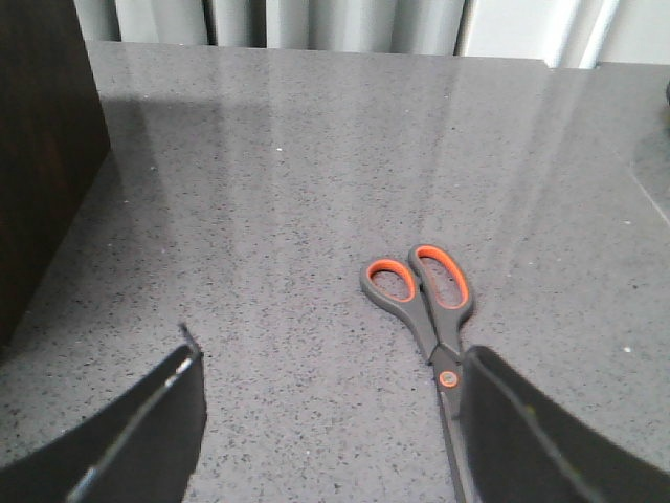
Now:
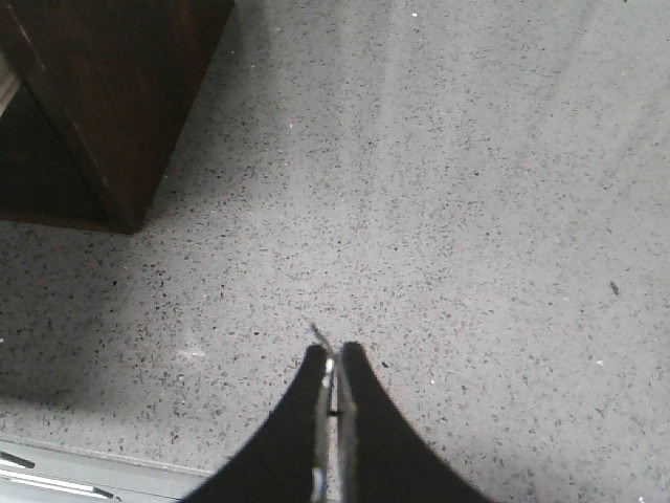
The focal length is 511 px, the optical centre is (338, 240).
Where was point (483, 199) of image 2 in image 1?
[346, 300]
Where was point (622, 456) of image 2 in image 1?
out of view
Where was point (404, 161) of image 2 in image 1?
[273, 273]
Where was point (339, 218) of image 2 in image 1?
[210, 333]
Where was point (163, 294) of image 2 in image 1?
[16, 435]
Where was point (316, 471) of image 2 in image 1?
on the gripper
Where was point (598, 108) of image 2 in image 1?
[440, 214]
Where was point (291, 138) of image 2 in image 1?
[163, 263]
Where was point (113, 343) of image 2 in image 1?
out of view
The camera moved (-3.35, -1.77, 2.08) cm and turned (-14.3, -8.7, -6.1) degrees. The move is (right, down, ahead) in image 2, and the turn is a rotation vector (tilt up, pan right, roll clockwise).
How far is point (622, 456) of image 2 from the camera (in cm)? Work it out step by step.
In image 1: out of view, so can't triangulate
Depth by eye: about 25.2 cm
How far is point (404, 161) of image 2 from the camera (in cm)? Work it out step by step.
In image 1: (273, 273)
Lens distortion: small
Without the rotation = (273, 273) rotated by (14.3, 8.7, 6.1) degrees = (354, 142)
Disparity in x = 354 - 404 = -50 px
Pixels from centre = 354 - 338 = 16 px
Depth = (focal length * move right - pixels from centre * move ahead) / disparity = (511 * (-3.35) - 16 * 2.08) / (-50) = (-1711.85 - 33.28) / (-50) = -1745.13 / (-50) = 34.9 cm
